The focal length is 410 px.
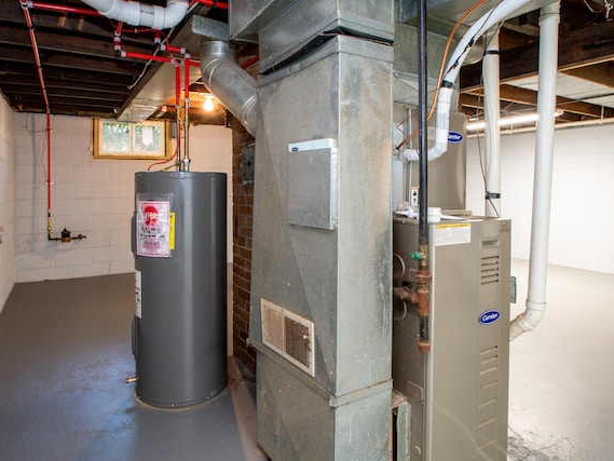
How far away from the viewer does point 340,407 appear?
152cm

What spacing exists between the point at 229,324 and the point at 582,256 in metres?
5.93

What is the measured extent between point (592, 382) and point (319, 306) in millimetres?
2503

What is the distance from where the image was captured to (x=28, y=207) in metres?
5.87

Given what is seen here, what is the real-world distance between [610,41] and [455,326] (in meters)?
2.51

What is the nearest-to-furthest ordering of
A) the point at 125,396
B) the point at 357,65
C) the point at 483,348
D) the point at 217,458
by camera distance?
the point at 357,65
the point at 483,348
the point at 217,458
the point at 125,396

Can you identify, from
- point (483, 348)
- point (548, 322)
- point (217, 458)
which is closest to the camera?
point (483, 348)

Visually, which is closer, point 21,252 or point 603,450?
point 603,450

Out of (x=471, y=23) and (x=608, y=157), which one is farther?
(x=608, y=157)

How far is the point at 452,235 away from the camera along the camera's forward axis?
1.59m

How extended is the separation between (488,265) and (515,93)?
12.4ft

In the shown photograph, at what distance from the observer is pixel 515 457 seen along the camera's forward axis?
206cm

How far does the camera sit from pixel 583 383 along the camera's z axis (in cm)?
288

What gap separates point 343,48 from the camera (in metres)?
1.42

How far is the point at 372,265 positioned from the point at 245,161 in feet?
4.75

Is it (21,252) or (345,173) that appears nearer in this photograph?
(345,173)

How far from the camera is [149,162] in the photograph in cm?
657

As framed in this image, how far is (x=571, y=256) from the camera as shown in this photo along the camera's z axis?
6888 mm

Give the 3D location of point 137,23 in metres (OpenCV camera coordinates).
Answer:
(-0.93, -1.14, 2.27)

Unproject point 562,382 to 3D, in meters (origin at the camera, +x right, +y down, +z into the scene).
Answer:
(1.79, 1.07, 2.89)

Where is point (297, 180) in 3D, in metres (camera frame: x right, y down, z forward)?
(-0.04, -0.19, 1.61)

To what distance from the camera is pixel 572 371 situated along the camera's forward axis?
3.06 metres

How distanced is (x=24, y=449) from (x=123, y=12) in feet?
7.59
